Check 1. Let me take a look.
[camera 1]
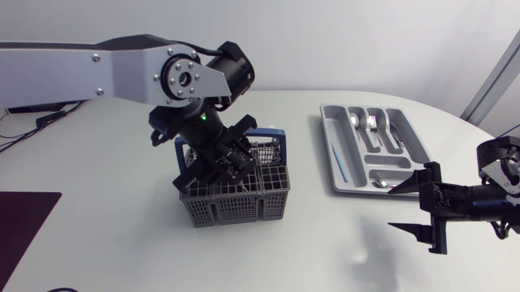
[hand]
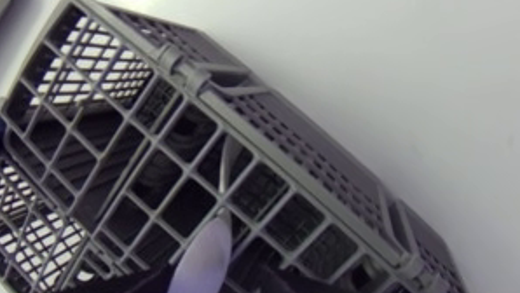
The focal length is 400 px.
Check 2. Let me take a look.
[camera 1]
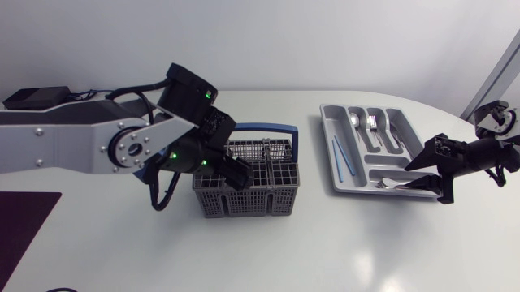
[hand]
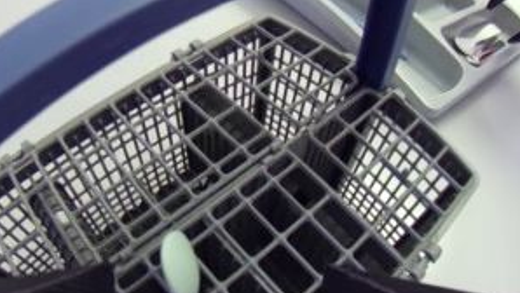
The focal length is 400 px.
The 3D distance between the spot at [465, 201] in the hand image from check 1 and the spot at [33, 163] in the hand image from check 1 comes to 23.3 cm.
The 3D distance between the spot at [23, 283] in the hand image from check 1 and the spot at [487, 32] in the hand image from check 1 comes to 29.0 cm.
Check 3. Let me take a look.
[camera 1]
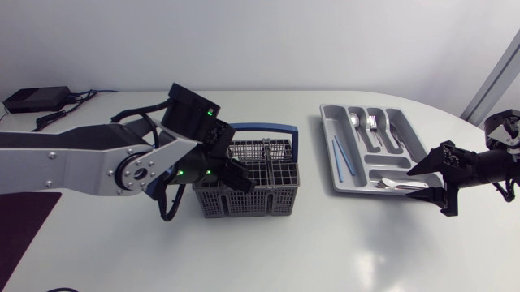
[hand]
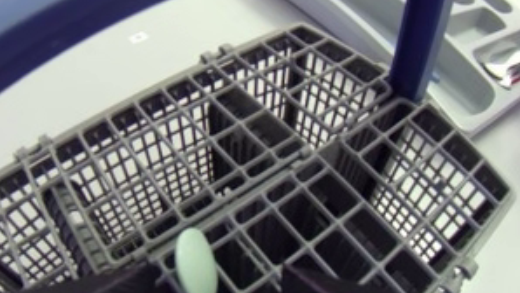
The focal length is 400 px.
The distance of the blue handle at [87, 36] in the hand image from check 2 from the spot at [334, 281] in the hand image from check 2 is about 8.3 cm.
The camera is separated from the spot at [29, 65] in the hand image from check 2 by 5.3 cm.
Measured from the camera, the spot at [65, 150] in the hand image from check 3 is 15.7 cm away.
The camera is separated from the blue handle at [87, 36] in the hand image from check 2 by 5.8 cm.
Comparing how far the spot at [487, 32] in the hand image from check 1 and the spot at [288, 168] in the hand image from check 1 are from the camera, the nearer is the spot at [288, 168] in the hand image from check 1.
